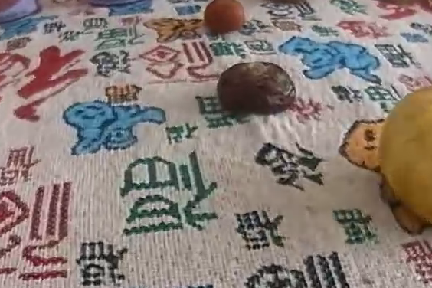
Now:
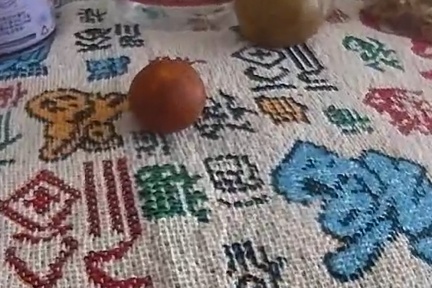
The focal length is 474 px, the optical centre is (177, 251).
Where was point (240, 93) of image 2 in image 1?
[264, 19]
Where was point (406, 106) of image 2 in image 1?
[362, 27]
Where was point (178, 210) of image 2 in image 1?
[231, 55]
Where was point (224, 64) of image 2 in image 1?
[256, 9]
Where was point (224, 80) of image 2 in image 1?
[255, 15]
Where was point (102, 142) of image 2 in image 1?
[190, 36]
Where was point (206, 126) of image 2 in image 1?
[245, 31]
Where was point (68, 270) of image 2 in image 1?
[178, 72]
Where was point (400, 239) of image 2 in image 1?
[344, 69]
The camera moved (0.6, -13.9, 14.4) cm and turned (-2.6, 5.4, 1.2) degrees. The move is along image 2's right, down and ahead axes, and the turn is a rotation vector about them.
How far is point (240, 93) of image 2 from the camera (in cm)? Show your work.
Match in image 1: (264, 19)
Lens distortion: too large to triangulate
Estimated depth ~ 21.4 cm
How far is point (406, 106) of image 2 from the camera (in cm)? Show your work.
Match in image 1: (362, 27)
Lens distortion: too large to triangulate
Estimated depth ~ 21.4 cm
